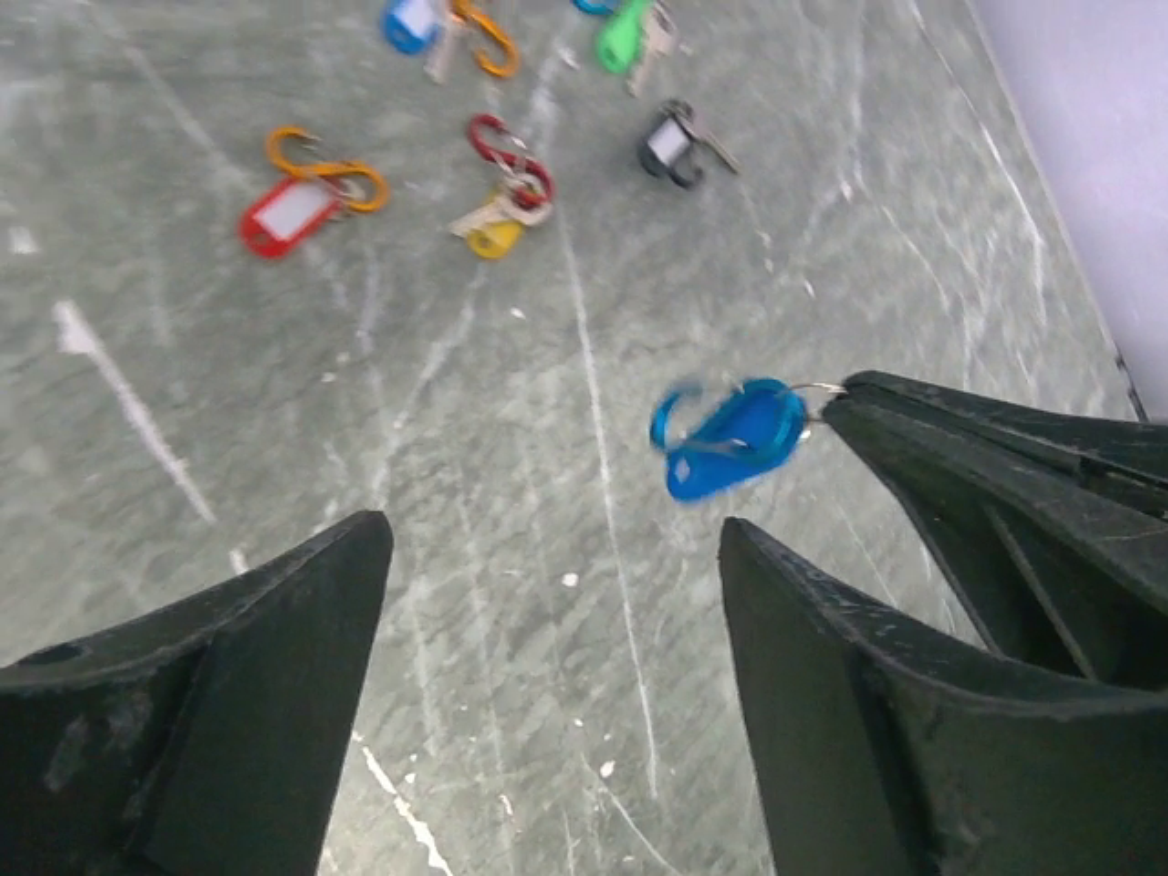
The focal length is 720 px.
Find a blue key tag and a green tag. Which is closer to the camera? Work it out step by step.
Blue key tag: pixel (407, 26), depth ≈ 32.8 cm
Green tag: pixel (617, 44), depth ≈ 37.3 cm
Compare the depths: 32.8 < 37.3
Closer: blue key tag
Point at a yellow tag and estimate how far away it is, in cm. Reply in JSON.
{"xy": [493, 241], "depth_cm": 34.0}
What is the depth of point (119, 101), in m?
0.28
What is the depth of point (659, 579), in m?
0.37
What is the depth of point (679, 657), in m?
0.37
